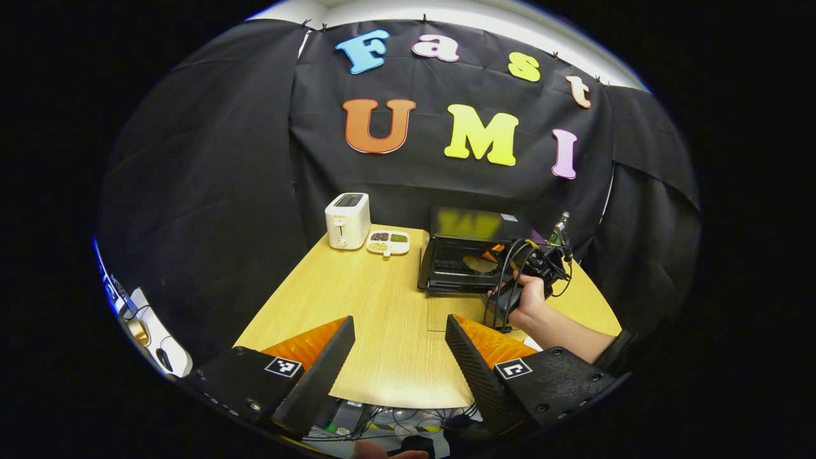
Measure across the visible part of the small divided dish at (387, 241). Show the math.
Physical size ≈ 14.2 cm
Edges: (366, 243), (410, 243)
Size in pixels = 410 - 366 = 44 px
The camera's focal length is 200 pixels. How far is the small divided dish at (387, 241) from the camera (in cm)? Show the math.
Distance from the camera = focal length * physical size / size in pixels = 200 * 14.2 / 44 = 64.5 cm
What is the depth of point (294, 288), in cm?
44.6
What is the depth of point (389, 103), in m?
0.651
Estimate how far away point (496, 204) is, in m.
0.832
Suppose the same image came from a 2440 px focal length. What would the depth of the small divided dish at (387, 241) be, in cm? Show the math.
Distance from the camera = focal length * physical size / size in pixels = 2440 * 14.2 / 44 = 787.5 cm
